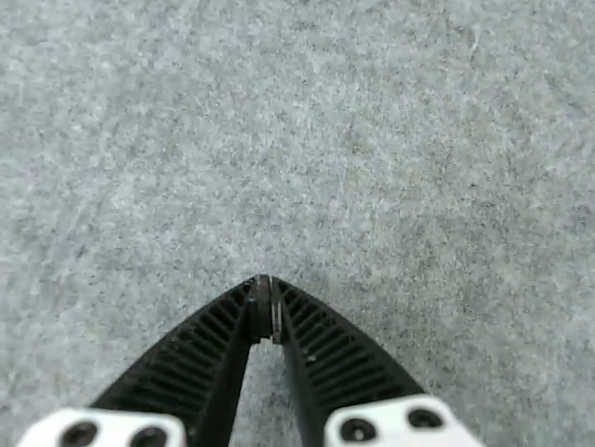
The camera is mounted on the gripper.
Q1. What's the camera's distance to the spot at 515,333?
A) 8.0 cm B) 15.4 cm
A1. B

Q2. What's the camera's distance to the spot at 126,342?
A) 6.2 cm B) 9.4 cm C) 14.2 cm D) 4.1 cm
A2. C

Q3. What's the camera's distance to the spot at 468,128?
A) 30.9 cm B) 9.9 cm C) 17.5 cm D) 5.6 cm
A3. C

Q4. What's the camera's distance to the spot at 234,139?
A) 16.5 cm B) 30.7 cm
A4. A

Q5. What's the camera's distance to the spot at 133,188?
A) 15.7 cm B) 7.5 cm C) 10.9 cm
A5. A

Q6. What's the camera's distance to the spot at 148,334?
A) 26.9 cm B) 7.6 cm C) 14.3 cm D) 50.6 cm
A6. C

